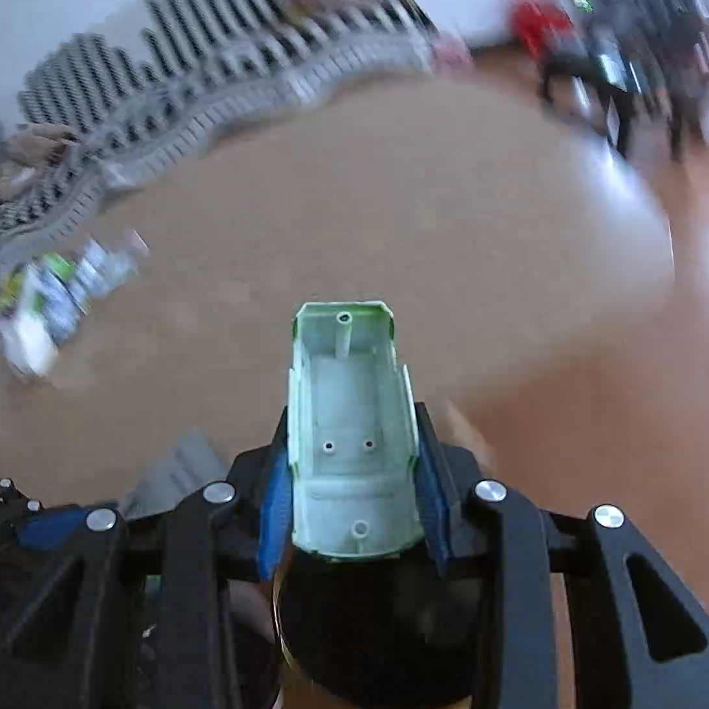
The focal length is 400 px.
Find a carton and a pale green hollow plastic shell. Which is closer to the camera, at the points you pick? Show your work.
Carton: pixel (56, 300), depth ≈ 36.3 cm
Pale green hollow plastic shell: pixel (347, 423), depth ≈ 12.1 cm
Depths: 12.1 < 36.3
Closer: pale green hollow plastic shell
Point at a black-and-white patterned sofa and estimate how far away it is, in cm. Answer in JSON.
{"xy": [224, 61], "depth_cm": 98.3}
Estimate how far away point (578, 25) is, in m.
1.535
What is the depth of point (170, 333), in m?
0.310
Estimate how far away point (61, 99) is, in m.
1.116
